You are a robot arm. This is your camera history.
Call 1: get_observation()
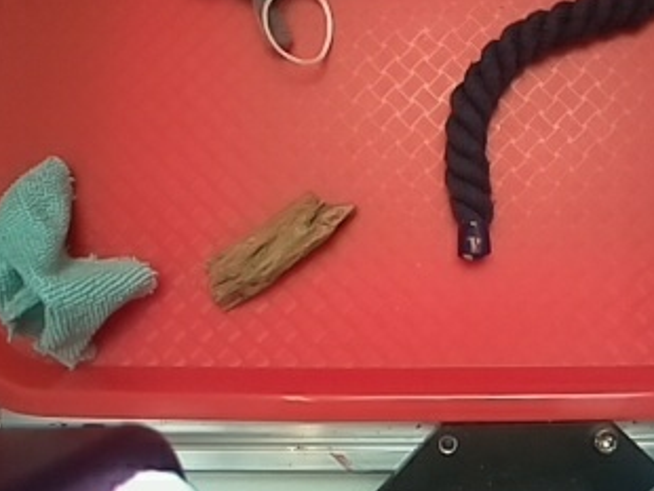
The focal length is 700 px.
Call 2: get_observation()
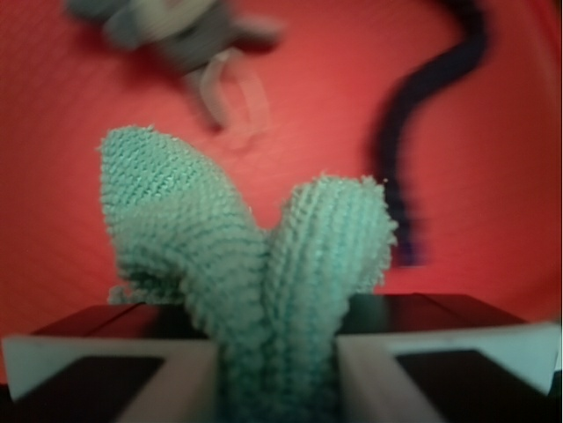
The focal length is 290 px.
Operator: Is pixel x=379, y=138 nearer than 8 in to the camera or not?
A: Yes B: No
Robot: A
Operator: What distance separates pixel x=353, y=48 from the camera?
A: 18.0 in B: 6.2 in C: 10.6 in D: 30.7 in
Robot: B
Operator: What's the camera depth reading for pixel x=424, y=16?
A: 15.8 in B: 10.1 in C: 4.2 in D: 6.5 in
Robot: D
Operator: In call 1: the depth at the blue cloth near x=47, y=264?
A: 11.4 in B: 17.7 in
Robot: A
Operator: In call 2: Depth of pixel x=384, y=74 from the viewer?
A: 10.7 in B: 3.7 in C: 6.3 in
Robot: C
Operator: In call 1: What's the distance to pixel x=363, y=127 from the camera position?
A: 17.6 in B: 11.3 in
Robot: B
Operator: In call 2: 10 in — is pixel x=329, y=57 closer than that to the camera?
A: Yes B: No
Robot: A
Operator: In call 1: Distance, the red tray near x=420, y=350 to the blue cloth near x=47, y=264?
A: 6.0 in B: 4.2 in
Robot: A
